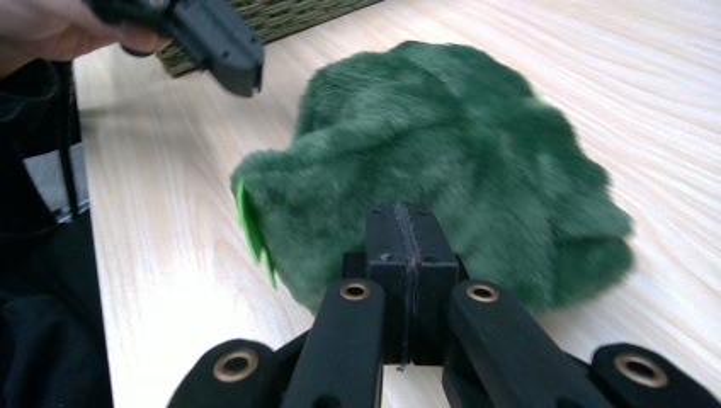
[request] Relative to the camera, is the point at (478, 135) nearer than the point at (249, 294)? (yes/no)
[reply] Yes
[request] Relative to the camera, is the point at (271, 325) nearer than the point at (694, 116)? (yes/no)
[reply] Yes
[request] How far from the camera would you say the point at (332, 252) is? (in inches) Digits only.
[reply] 4.8
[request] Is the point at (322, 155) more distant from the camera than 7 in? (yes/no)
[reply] No
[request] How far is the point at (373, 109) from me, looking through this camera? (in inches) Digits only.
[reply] 5.2
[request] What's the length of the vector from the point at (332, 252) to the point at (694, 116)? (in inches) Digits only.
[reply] 9.7
